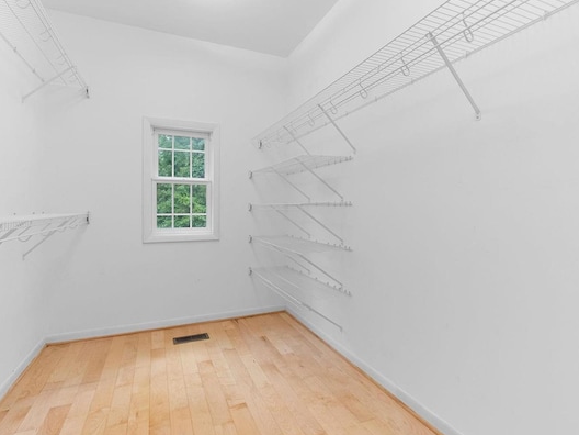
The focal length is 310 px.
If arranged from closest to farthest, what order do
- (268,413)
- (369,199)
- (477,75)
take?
(477,75) → (268,413) → (369,199)

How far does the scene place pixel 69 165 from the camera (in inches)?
104

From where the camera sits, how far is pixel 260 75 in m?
3.26

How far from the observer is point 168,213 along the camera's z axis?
307 centimetres

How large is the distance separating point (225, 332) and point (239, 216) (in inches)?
43.1

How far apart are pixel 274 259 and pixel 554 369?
97.8 inches

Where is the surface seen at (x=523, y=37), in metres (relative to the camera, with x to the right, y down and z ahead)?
(0.89, -0.68, 1.17)

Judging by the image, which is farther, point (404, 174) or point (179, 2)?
point (179, 2)

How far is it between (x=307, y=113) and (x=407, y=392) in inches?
74.4

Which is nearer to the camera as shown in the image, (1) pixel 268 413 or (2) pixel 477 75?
(2) pixel 477 75

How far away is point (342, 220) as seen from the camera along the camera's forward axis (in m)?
2.34

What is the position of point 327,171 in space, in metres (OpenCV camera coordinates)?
(0.31, -0.37, 2.51)

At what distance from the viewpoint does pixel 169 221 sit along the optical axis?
10.1ft

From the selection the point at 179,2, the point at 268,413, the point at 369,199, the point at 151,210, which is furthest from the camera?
the point at 151,210

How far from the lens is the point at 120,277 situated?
2.81 m

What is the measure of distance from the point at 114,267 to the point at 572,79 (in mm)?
3177

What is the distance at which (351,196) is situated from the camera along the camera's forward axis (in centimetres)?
222

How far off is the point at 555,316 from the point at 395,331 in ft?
2.89

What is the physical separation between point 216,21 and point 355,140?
1.66m

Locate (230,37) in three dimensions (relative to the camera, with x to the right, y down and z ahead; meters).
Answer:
(-0.55, -1.69, 2.96)

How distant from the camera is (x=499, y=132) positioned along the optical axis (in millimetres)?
1259

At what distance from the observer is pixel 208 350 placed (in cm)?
248

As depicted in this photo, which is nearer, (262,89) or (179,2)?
(179,2)
